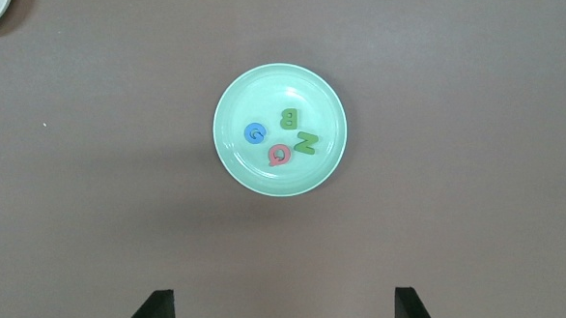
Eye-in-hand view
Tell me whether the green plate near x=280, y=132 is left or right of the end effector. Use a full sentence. To line up with the green plate near x=280, y=132, the gripper must shift left.
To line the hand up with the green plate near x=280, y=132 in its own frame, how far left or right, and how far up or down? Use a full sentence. To center the green plate near x=280, y=132 on the tool axis, the gripper moves 3 cm to the left and 5 cm up.
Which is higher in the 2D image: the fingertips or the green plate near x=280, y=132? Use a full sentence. In the 2D image, the green plate near x=280, y=132 appears higher than the fingertips.
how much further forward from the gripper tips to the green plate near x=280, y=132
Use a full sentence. Along the gripper's pointing direction, the green plate near x=280, y=132 lies ahead of the fingertips by 42 cm.
